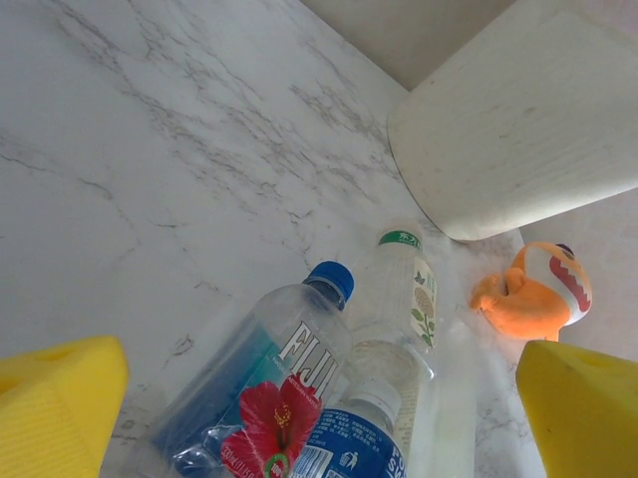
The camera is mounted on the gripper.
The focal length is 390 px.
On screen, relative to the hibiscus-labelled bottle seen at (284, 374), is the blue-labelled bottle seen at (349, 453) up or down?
Down
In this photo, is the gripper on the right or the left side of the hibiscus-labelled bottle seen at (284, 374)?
Right
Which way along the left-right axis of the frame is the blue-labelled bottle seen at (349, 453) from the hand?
Right
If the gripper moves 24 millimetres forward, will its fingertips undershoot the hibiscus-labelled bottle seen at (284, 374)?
Yes
